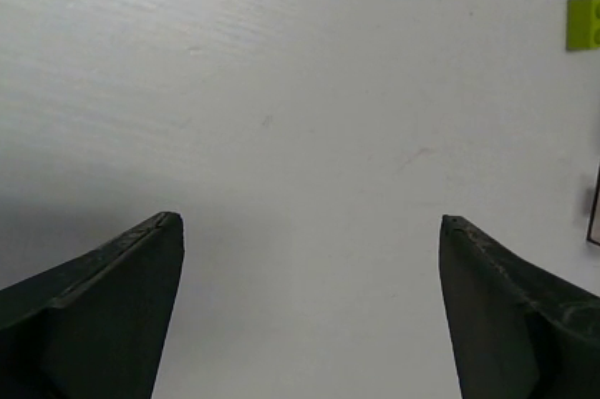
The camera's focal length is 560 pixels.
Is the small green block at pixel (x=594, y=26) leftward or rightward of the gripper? right
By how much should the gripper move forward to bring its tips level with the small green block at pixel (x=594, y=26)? approximately 20.8 centimetres
